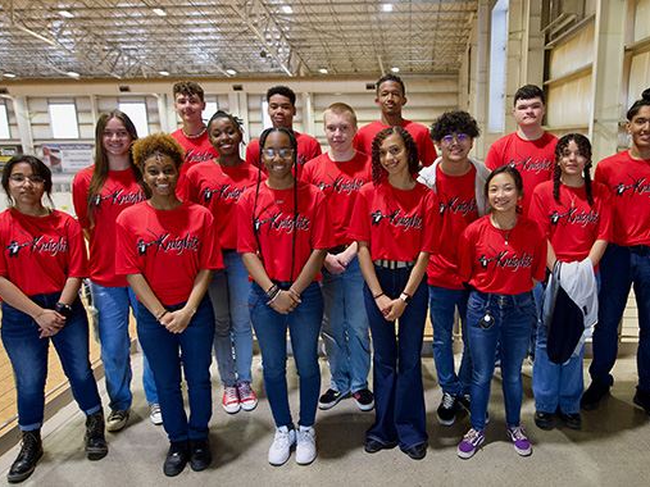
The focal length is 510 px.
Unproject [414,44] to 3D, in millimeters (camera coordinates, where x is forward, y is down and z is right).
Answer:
(21915, -8765, 3999)

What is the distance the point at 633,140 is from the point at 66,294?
310 cm

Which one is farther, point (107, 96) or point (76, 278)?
point (107, 96)

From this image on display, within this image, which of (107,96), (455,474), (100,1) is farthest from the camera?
(107,96)

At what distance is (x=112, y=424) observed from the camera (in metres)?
3.20

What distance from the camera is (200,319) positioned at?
264 cm

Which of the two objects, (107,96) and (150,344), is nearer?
(150,344)

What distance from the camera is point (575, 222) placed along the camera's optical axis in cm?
255

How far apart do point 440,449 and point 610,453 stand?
919mm

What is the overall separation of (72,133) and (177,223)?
25.3 meters

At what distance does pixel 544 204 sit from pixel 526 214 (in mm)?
147

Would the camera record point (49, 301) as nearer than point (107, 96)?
Yes

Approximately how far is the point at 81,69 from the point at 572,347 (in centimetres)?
2986

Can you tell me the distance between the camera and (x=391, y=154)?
2.38 meters

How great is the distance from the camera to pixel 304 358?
269 cm

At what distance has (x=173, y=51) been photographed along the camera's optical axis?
23575 mm

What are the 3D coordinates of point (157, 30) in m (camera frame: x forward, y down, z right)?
(19.81, -7.89, -6.06)

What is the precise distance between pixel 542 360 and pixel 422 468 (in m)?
0.91

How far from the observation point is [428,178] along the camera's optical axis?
111 inches

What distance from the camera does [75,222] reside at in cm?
287

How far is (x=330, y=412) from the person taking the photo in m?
3.21

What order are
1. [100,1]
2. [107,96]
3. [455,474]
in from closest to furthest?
[455,474] < [100,1] < [107,96]

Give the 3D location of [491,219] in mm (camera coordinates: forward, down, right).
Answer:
(2479, -121, 850)
